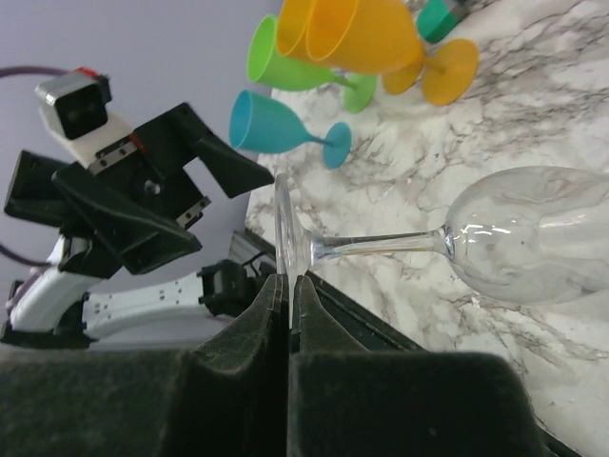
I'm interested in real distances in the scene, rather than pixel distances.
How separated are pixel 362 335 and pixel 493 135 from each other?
29.5 centimetres

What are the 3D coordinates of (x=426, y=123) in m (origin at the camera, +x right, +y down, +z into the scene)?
(0.143, -0.129, 0.446)

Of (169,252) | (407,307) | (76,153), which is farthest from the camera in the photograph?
(407,307)

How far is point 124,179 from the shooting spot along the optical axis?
12.93 inches

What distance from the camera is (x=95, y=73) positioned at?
305 millimetres

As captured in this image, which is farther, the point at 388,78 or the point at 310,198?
the point at 310,198

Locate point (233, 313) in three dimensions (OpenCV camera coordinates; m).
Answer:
(-0.121, 0.135, 0.613)

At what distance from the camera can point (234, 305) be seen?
1.977 feet

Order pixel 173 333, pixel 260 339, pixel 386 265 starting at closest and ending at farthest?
pixel 260 339
pixel 386 265
pixel 173 333

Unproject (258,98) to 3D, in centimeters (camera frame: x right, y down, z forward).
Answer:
(-6.4, -17.4, 48.9)

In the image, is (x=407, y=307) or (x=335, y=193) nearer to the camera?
(x=407, y=307)

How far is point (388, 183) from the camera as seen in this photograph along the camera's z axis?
19.27 inches

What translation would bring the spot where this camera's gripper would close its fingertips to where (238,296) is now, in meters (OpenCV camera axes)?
(-0.105, 0.085, 0.449)

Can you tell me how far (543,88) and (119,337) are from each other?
877 mm

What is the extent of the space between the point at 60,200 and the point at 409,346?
1.304 ft

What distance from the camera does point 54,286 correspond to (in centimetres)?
46.3

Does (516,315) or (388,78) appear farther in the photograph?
(388,78)

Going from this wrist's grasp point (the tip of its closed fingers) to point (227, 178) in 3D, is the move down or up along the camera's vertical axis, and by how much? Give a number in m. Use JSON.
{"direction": "up", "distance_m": 0.069}

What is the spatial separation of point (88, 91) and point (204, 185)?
1.918 feet

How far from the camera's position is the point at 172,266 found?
2.900 ft

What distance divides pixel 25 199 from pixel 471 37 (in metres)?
0.477

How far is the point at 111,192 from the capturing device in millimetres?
286

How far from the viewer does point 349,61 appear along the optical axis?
0.345 meters

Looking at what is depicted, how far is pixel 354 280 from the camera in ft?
1.731

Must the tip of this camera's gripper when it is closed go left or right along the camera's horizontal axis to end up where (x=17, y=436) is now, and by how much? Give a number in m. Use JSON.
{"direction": "left", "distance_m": 0.017}

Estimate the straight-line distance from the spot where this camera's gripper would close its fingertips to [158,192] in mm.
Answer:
246

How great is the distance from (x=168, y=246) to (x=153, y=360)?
26.7 cm
